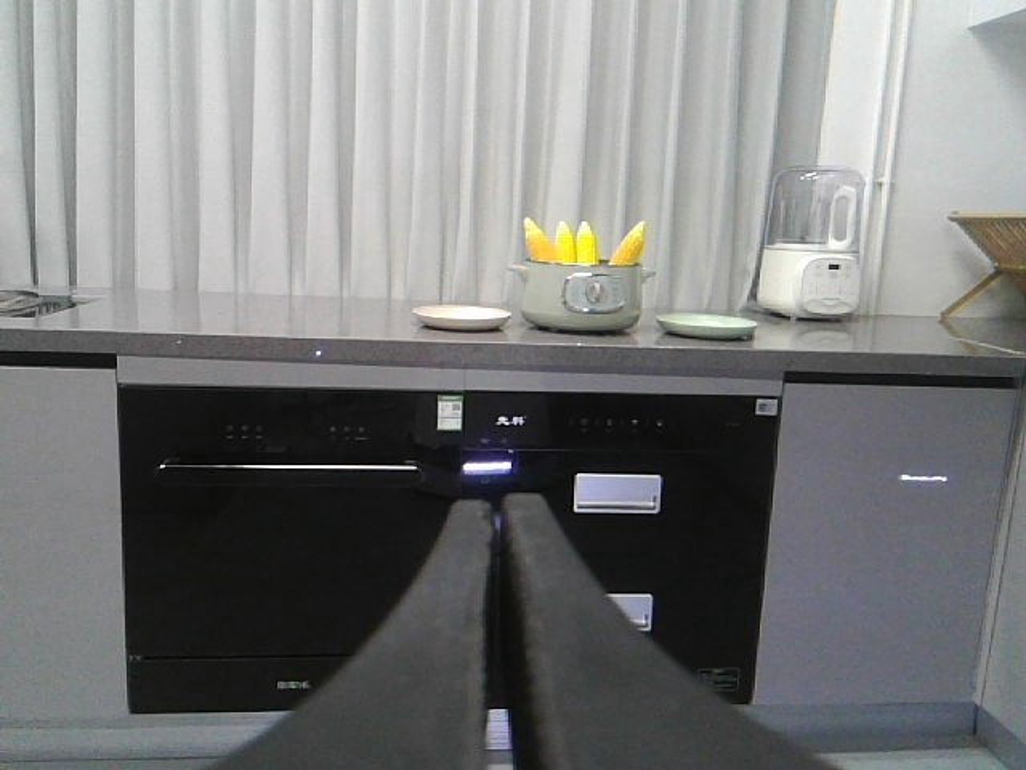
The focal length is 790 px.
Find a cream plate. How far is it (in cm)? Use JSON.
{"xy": [460, 315], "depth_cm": 163.4}
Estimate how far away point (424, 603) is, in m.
0.09
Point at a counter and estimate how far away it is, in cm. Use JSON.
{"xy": [483, 344], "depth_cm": 139.0}
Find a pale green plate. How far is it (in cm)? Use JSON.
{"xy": [706, 326], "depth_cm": 151.6}
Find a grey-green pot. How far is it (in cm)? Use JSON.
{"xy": [581, 295], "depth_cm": 148.1}
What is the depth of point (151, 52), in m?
1.87
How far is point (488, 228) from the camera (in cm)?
199.9
